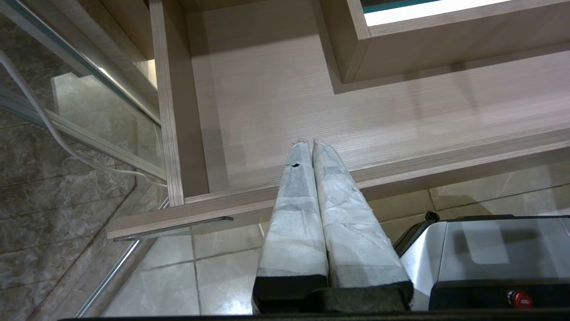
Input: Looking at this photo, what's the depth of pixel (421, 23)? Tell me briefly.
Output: Measured from the camera, pixel (421, 23) is 14.3 in away.
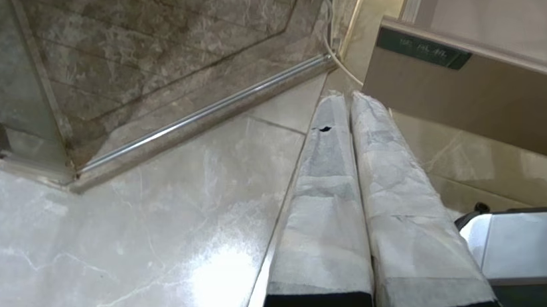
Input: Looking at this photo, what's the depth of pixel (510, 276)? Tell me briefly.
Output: Measured from the camera, pixel (510, 276) is 21.4 in away.
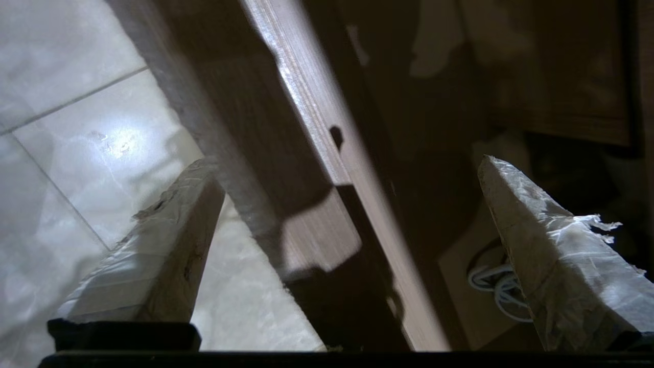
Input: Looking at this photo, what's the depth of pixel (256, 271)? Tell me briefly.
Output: Measured from the camera, pixel (256, 271) is 18.5 in away.
